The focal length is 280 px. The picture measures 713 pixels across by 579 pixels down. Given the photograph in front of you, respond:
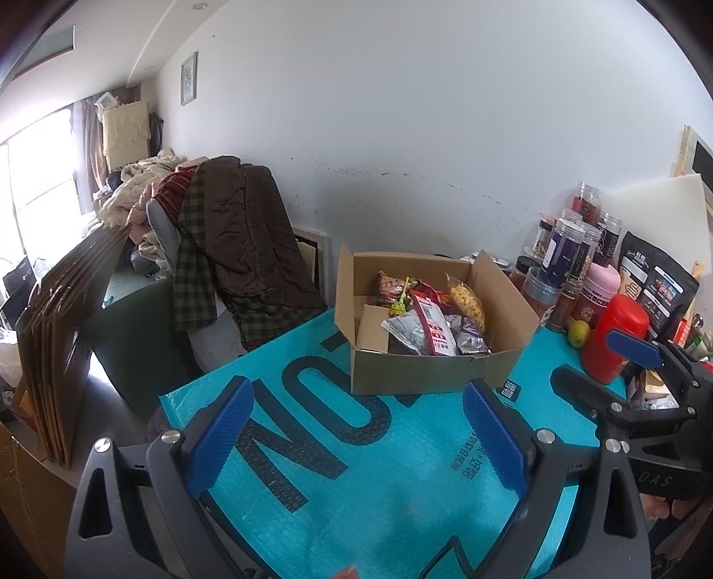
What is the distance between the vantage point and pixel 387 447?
0.929 feet

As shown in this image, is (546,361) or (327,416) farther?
(546,361)

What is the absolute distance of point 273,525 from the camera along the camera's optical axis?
0.19 meters

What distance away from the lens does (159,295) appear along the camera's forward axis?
77.2 cm

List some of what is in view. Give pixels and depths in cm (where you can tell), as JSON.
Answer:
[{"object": "open cardboard box", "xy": [428, 371], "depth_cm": 31.5}, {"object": "clothes-covered chair", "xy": [232, 240], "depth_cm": 74.9}, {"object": "teal bubble-wrap mat", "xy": [379, 481], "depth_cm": 24.5}, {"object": "yellow bag", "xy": [468, 305], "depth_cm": 40.2}, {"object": "red-and-white pack", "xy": [434, 327], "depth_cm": 38.1}, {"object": "red canister", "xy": [626, 314]}]

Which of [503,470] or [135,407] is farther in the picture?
[135,407]

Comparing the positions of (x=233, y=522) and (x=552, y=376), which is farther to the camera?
(x=233, y=522)

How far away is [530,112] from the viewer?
43.9 centimetres

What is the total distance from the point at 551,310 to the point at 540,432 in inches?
19.20

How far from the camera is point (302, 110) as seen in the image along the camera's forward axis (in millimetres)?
837

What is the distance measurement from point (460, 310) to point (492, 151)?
0.43m

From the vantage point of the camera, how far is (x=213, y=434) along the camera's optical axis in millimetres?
73

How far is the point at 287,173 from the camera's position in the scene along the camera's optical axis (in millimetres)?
1021

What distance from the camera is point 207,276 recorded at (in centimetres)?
70.8

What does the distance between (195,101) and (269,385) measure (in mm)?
1924

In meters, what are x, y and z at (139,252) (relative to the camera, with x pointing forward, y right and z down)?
(1.127, -1.166, -0.214)

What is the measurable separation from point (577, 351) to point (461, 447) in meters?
0.36

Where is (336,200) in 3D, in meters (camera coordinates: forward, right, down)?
(0.930, -0.069, -0.313)
